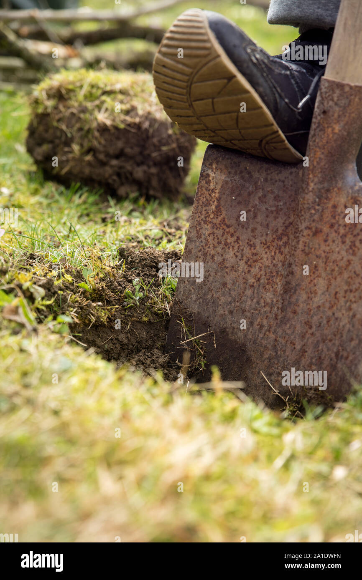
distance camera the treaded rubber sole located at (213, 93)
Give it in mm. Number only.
619

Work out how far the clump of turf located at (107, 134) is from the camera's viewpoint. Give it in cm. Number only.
101.2

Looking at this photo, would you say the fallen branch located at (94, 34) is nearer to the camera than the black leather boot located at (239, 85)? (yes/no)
No.

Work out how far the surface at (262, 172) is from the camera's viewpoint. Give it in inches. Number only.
27.3

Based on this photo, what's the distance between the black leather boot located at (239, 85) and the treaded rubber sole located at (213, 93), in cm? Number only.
2.2

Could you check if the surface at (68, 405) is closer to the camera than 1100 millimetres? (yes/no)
Yes.

